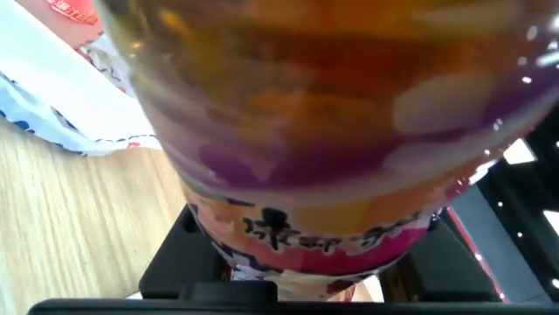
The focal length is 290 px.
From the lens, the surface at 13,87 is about 195 millimeters away.
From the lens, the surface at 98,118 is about 234 millimeters away.
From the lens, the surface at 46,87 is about 206 millimeters away.
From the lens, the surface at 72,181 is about 234 millimeters away.
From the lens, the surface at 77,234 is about 216 millimeters away.
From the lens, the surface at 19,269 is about 171 millimeters away.
